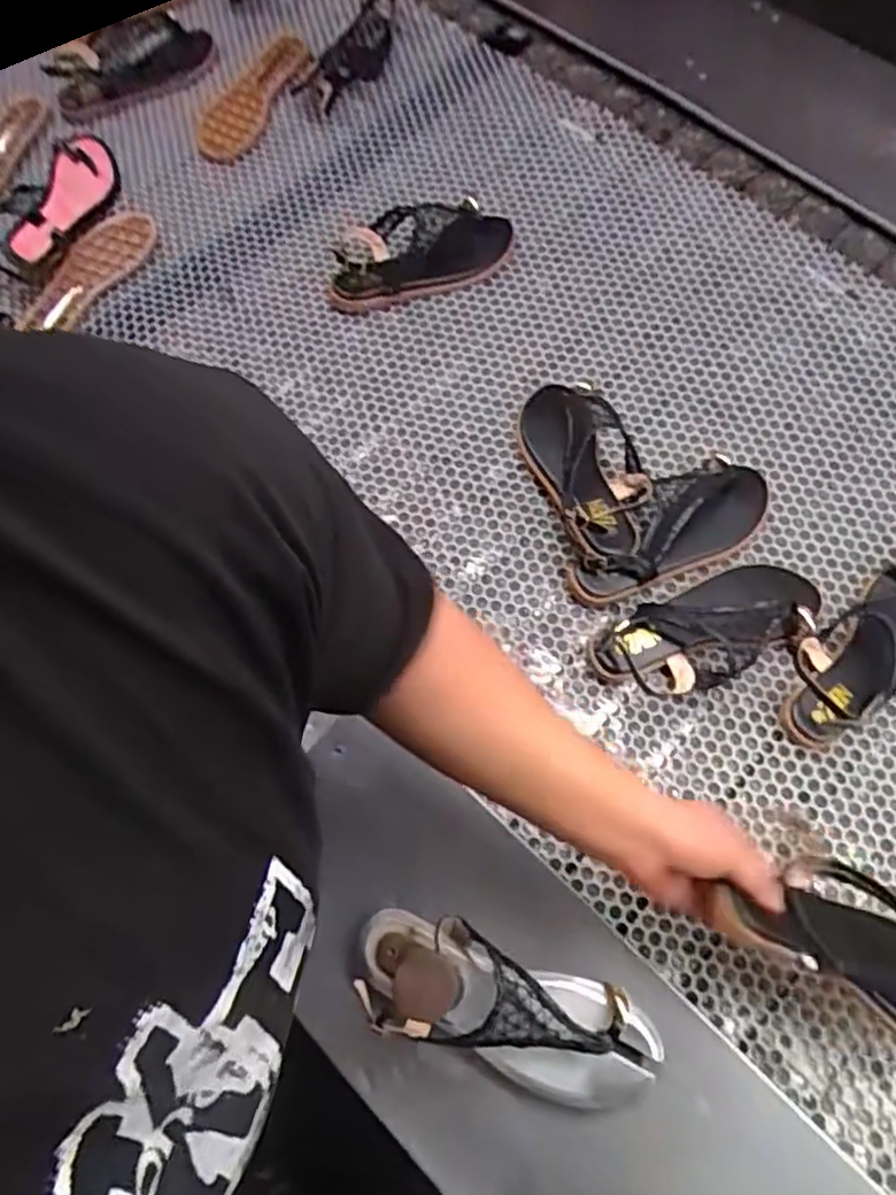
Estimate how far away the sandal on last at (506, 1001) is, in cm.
59.3
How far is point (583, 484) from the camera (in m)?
0.778
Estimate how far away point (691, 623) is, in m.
0.720
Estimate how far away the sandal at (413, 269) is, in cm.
97.1
